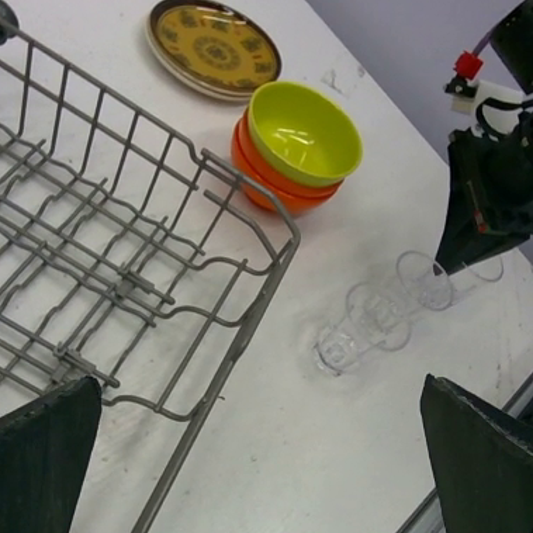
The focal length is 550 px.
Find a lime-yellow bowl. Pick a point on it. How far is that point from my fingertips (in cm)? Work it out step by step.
Where the fingertips would meet: at (255, 412), depth ≈ 14.8 cm
Lime-yellow bowl: at (307, 138), depth ≈ 54.1 cm
Ahead = object depth - fingertip depth = 54.1 - 14.8 = 39.3 cm
Right of the fingertips ≈ 2.9 cm
Down from the fingertips ≈ -20.6 cm
Straight-line distance = √(ahead² + right² + down²) = √(39.3² + 2.9² + (-20.6)²) = 44.5 cm
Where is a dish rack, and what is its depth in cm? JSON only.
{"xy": [31, 236], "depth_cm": 40.8}
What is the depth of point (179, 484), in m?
0.377
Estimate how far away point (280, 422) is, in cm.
43.8
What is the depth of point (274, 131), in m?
0.529
